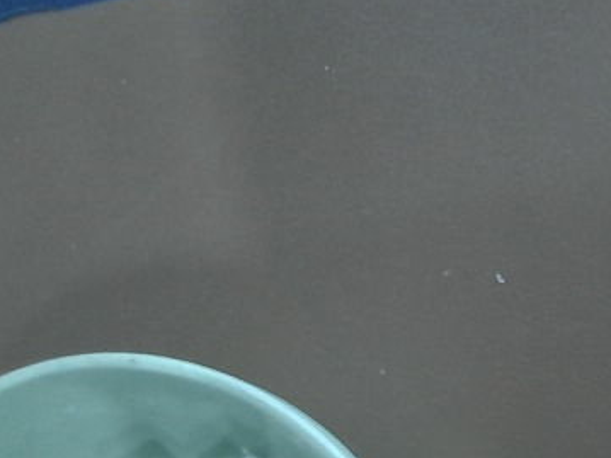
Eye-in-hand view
- Report the point-to-point distance between point [337, 133] and point [342, 295].
a: 1.7 in
b: 3.1 in
c: 5.6 in
d: 0.9 in
- a
- What depth would a depth sensor at the camera report for point [477, 358]?
a: 16.9 in
b: 7.8 in
c: 1.7 in
d: 3.6 in
- b
- How far off is point [342, 295] from whoever took this picture?
a: 16.1 in
b: 8.2 in
- b
- Estimate depth: point [394, 142].
a: 8.3 in
b: 22.3 in
c: 13.6 in
- a
- the depth at point [0, 4]?
a: 6.0 in
b: 3.8 in
c: 9.6 in
- c
- Range to point [67, 273]?
a: 5.2 in
b: 9.1 in
- b
- I need the actual distance from point [0, 4] to point [394, 142], not the on-screen one.
a: 2.9 in
b: 1.7 in
c: 1.0 in
d: 4.9 in
- d
- Are the camera and point [337, 133] separated by more than 4.2 in?
a: No
b: Yes
- b
